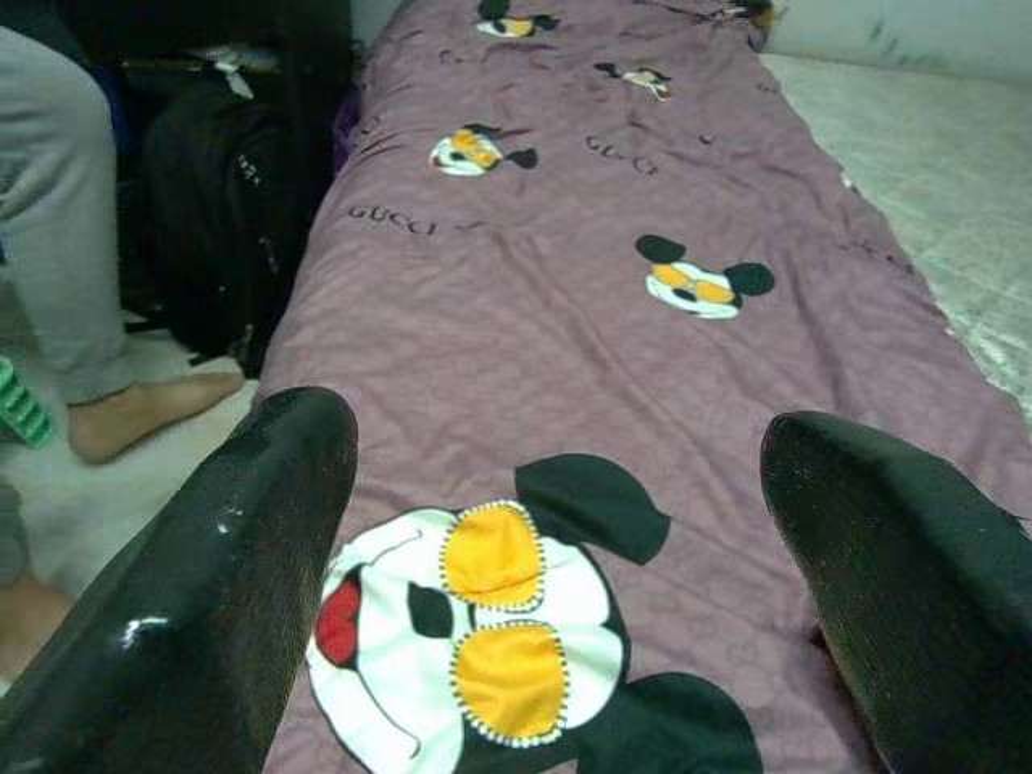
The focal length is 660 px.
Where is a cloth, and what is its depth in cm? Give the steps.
Position in the image: (58, 234)
Opposite edges: (47, 49), (72, 404)
Apparent span = √((72 − 47)² + (404 − 49)²) = 356 px
True span ≈ 43.6 cm
Depth = focal length × true span ÷ apparent span = 660 × 43.6 ÷ 356 = 80.8 cm
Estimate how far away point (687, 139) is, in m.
0.875
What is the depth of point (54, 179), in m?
0.746
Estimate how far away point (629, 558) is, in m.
0.424
